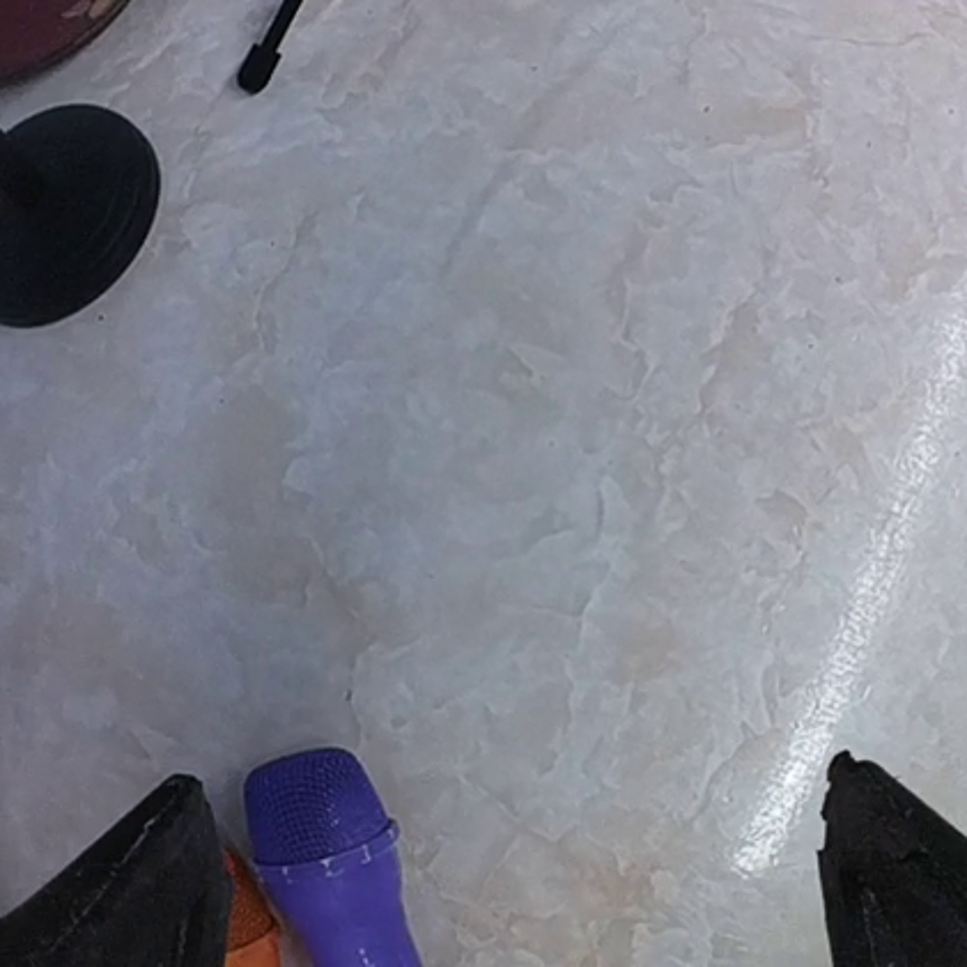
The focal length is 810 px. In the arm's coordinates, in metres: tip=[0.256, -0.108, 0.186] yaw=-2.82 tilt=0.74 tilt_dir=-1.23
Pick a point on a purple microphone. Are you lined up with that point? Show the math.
Purple microphone: pixel (315, 841)
Going straight down, the gripper lands at: (531, 713)
Error right in the image ≈ -0.065 m
Error up in the image ≈ -0.036 m
Image right, in the arm's axes = (cos(yaw), sin(yaw)) = (cos(-2.82), sin(-2.82)) = (-0.949, -0.316)
Image up, in the arm's axes = (-sin(yaw), cos(yaw)) = (0.316, -0.949)
Move = error right × image right + error up × image up = -0.065 × (-0.949, -0.316) + (-0.036) × (0.316, -0.949) = (0.050, 0.055) m
Target = tip + move = (0.256, -0.108) + (0.050, 0.055) = (0.306, -0.053) m
Distance to move = √(0.050² + 0.055²) = 0.074 m
Lined up (within 0.02 m)? 0.074 ≥ 0.02, so no
